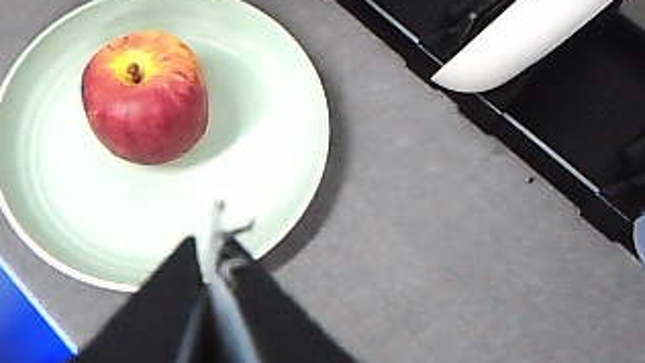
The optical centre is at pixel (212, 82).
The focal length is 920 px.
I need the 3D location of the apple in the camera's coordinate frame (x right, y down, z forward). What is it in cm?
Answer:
(-3.7, 0.1, 49.8)
